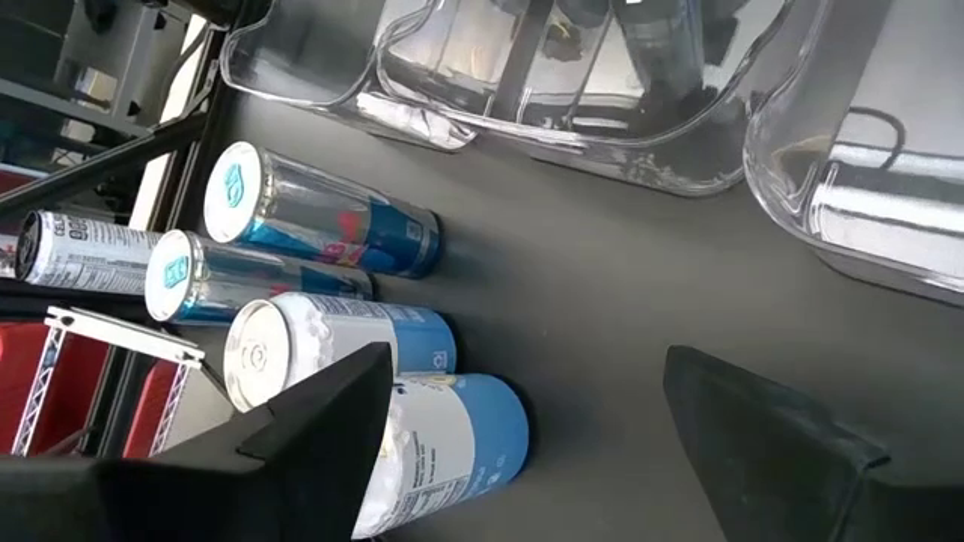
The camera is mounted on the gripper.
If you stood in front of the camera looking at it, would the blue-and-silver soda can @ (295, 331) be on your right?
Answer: Yes
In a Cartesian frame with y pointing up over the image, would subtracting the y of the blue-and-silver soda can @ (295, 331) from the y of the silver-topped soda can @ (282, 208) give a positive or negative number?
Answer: Positive
